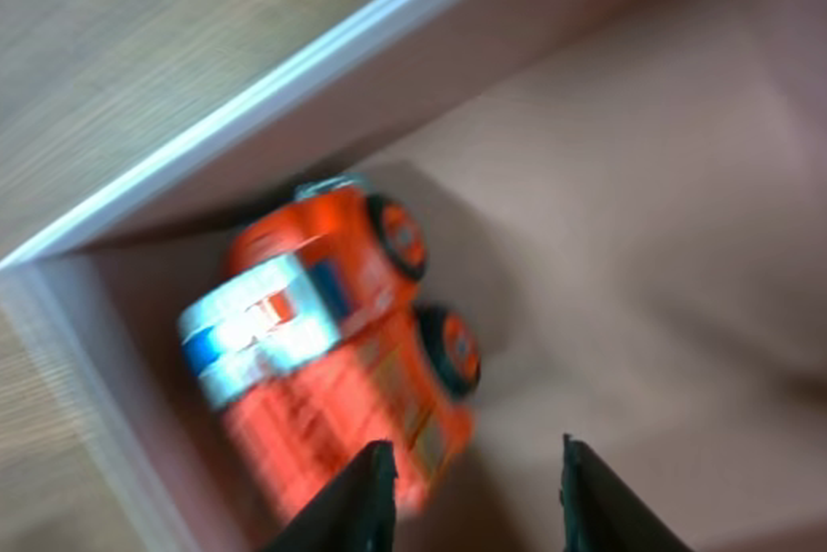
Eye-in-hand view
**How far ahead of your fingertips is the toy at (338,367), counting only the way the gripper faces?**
About 4.5 cm

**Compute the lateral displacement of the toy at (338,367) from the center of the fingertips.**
3.8 cm to the left

